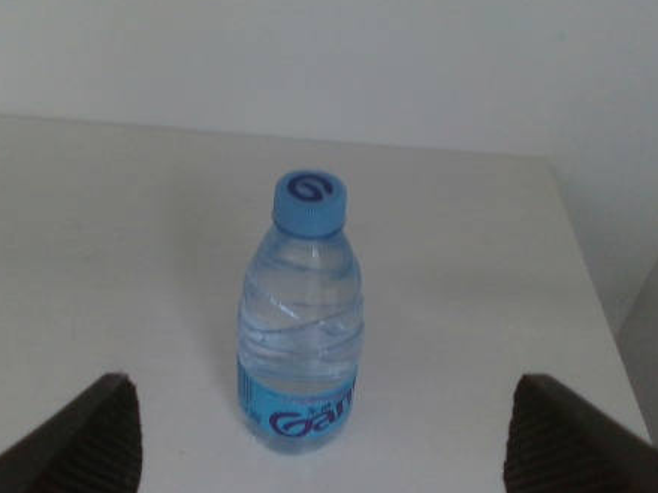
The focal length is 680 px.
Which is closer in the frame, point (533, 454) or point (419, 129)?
point (533, 454)

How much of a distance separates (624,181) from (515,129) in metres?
0.119

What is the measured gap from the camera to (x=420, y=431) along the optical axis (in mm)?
395

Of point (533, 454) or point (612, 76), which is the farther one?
point (612, 76)

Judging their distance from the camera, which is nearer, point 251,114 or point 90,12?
point 90,12

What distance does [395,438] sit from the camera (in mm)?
389

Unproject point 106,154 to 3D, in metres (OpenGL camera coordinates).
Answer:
(-0.188, 0.078, -0.563)

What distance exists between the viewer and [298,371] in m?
0.324

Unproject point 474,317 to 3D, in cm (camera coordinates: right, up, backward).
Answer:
(9.8, -4.8, -46.4)

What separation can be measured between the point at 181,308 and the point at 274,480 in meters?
0.137

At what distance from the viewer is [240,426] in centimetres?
38.5

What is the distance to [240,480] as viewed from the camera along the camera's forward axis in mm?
362

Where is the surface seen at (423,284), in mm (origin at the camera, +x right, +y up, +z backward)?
(67, -27, -484)

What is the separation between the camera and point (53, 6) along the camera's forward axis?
0.540 metres

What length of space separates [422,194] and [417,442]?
0.758ft

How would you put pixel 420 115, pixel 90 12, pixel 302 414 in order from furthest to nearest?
pixel 420 115
pixel 90 12
pixel 302 414

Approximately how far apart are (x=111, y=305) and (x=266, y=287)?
18.3 centimetres

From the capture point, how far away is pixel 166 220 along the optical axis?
509 millimetres

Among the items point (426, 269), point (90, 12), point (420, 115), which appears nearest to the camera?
point (426, 269)

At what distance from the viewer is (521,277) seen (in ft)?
1.631

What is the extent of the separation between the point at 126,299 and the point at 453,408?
222 millimetres

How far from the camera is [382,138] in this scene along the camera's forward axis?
609 millimetres

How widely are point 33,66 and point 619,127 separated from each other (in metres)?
0.508
